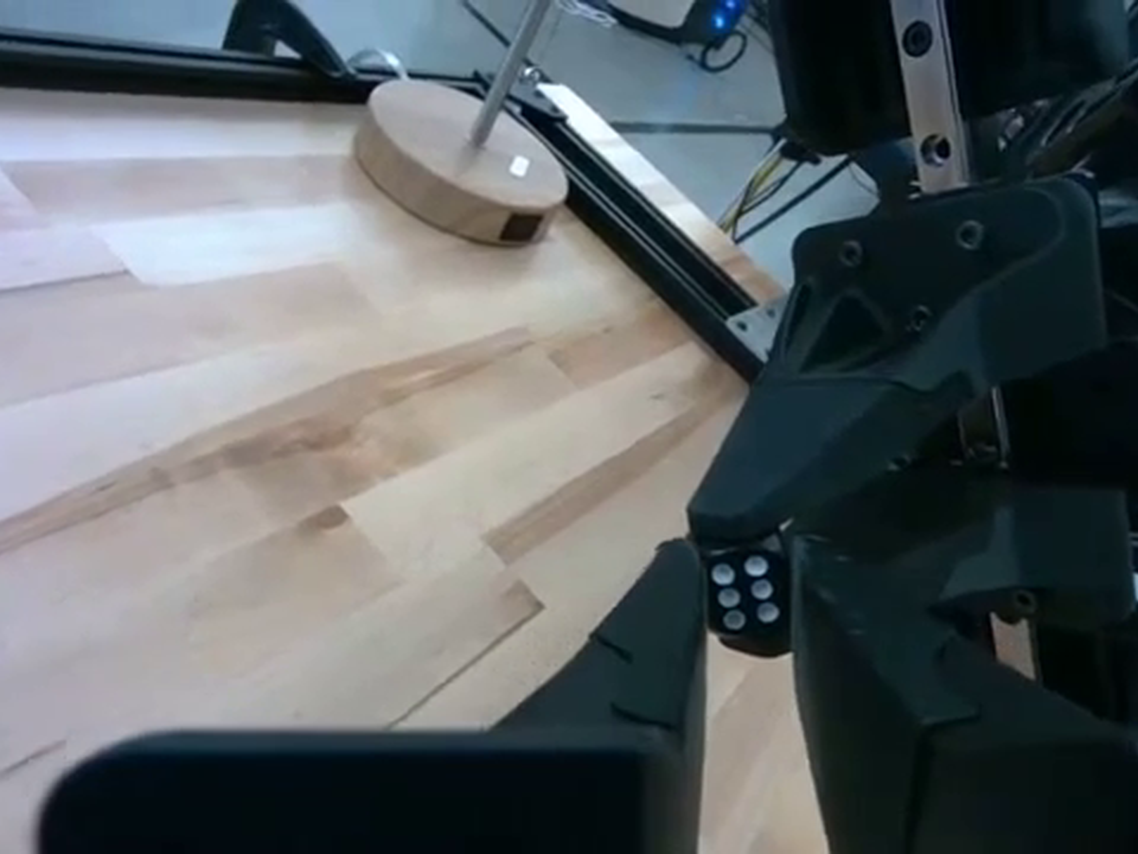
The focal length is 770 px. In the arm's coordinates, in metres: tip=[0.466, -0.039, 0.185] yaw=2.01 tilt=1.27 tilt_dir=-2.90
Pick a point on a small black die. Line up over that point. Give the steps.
Small black die: at (745, 591)
Going straight down, the gripper lands at: (750, 567)
Offset right in the picture ≈ 0.000 m
Offset up in the picture ≈ -0.003 m
Picture right, in the arm's axes = (cos(yaw), sin(yaw)) = (cos(2.01), sin(2.01)) = (-0.425, 0.905)
Picture up, in the arm's axes = (-sin(yaw), cos(yaw)) = (-0.905, -0.425)
Move = offset right * picture right + offset up * picture up = 0.000 * (-0.425, 0.905) + (-0.003) * (-0.905, -0.425) = (0.003, 0.001) m
New position = tip + move = (0.466, -0.039) + (0.003, 0.001) = (0.469, -0.038) m
Distance to move = sqrt(0.003^2 + 0.001^2) = 0.003 m
Lined up already (within 0.02 m)? 0.003 < 0.02, so yes
